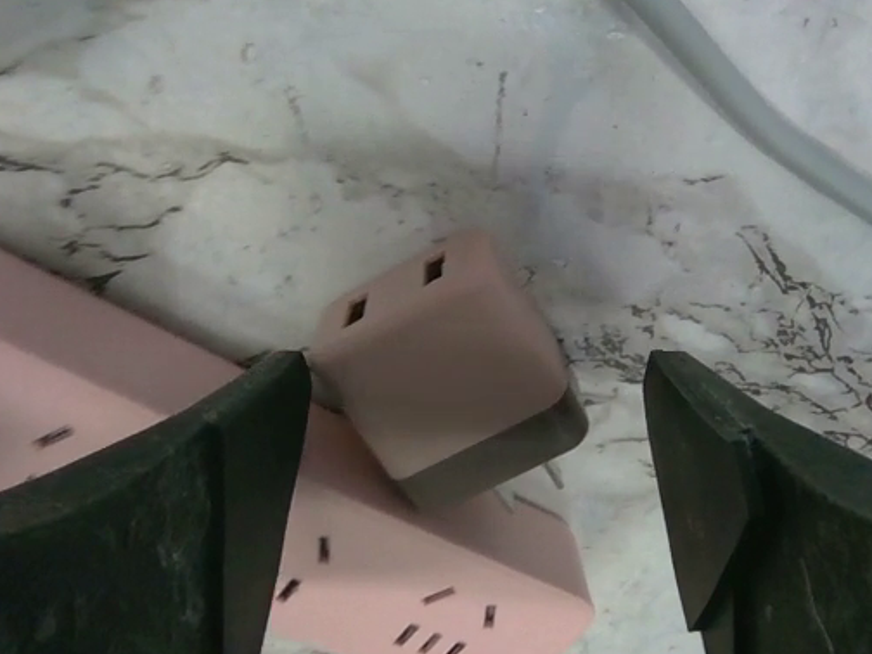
Is the pink power strip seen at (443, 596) farther than 0.029 metres from the gripper's fingertips by straight-line distance?
(a) Yes
(b) No
Answer:
(a)
For reaching the pink power strip, does the plug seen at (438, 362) go up or down in the picture?
(a) down
(b) up
Answer:
(a)
